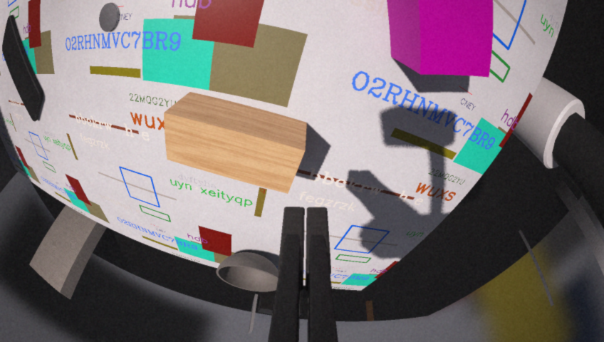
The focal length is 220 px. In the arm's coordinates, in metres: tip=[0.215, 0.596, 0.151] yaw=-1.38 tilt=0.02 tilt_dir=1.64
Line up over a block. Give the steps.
Block: at (235, 140)
Going straight down, the gripper lands at: (309, 133)
Gap right in the image ≈ -0.041 m
Gap up in the image ≈ 0.014 m (measured parallel to the ground, though from here the point appears below the landing spot)
Image right, in the arm's axes = (cos(yaw), sin(yaw)) = (cos(-1.38), sin(-1.38)) = (0.190, -0.982)
Image up, in the arm's axes = (-sin(yaw), cos(yaw)) = (0.982, 0.190)
Move = gap right * image right + gap up * image up = -0.041 * (0.190, -0.982) + 0.014 * (0.982, 0.190) = (0.006, 0.043) m
Target = tip + move = (0.215, 0.596) + (0.006, 0.043) = (0.221, 0.639) m
Distance to move = sqrt(0.006^2 + 0.043^2) = 0.043 m
Already lined up (within 0.02 m)? 0.043 >= 0.02, so no
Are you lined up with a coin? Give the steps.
Coin: at (110, 18)
Going straight down, the gripper lands at: (309, 133)
Gap right in the image ≈ -0.149 m
Gap up in the image ≈ 0.107 m
Image right, in the arm's axes = (cos(yaw), sin(yaw)) = (cos(-1.38), sin(-1.38)) = (0.190, -0.982)
Image up, in the arm's axes = (-sin(yaw), cos(yaw)) = (0.982, 0.190)
Move = gap right * image right + gap up * image up = -0.149 * (0.190, -0.982) + 0.107 * (0.982, 0.190) = (0.077, 0.167) m
Target = tip + move = (0.215, 0.596) + (0.077, 0.167) = (0.292, 0.763) m
Distance to move = sqrt(0.077^2 + 0.167^2) = 0.184 m
Lined up (within 0.02 m)? 0.184 >= 0.02, so no
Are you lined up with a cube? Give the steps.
Cube: at (442, 35)
Going straight down, the gripper lands at: (309, 133)
Gap right in the image ≈ 0.058 m
Gap up in the image ≈ 0.078 m
Image right, in the arm's axes = (cos(yaw), sin(yaw)) = (cos(-1.38), sin(-1.38)) = (0.190, -0.982)
Image up, in the arm's axes = (-sin(yaw), cos(yaw)) = (0.982, 0.190)
Move = gap right * image right + gap up * image up = 0.058 * (0.190, -0.982) + 0.078 * (0.982, 0.190) = (0.088, -0.042) m
Target = tip + move = (0.215, 0.596) + (0.088, -0.042) = (0.303, 0.554) m
Distance to move = sqrt(0.088^2 + (-0.042)^2) = 0.098 m
Lined up (within 0.02 m)? 0.098 >= 0.02, so no
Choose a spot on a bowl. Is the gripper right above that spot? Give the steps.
Bowl: at (248, 275)
Going straight down, the gripper lands at: (309, 133)
Gap right in the image ≈ -0.082 m
Gap up in the image ≈ -0.226 m
Image right, in the arm's axes = (cos(yaw), sin(yaw)) = (cos(-1.38), sin(-1.38)) = (0.190, -0.982)
Image up, in the arm's axes = (-sin(yaw), cos(yaw)) = (0.982, 0.190)
Move = gap right * image right + gap up * image up = -0.082 * (0.190, -0.982) + (-0.226) * (0.982, 0.190) = (-0.238, 0.038) m
Target = tip + move = (0.215, 0.596) + (-0.238, 0.038) = (-0.023, 0.634) m
Distance to move = sqrt((-0.238)^2 + 0.038^2) = 0.241 m
Lined up (within 0.02 m)? 0.241 >= 0.02, so no
